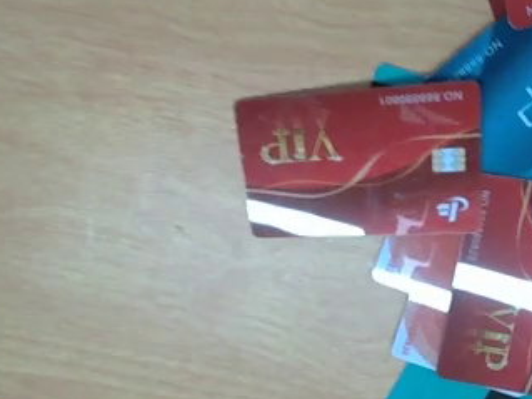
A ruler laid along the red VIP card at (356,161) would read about 3.3in.
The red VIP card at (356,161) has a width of 2.1in.
